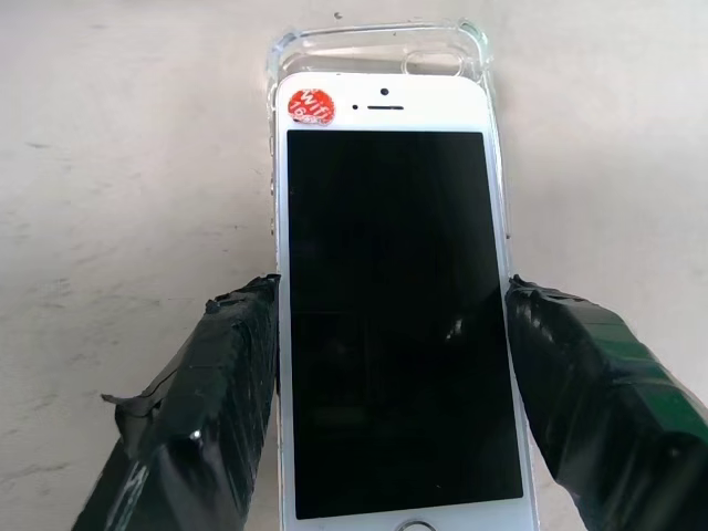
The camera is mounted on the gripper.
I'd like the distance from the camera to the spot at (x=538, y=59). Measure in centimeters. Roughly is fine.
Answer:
13cm.
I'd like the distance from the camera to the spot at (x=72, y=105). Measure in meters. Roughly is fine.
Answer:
0.11m.
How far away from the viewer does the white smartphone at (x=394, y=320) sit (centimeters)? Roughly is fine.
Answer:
10cm.
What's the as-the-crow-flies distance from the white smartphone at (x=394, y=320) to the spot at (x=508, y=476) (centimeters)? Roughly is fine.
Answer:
4cm.
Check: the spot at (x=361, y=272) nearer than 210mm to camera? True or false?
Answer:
True.
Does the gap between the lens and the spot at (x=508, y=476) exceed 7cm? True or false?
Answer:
True.
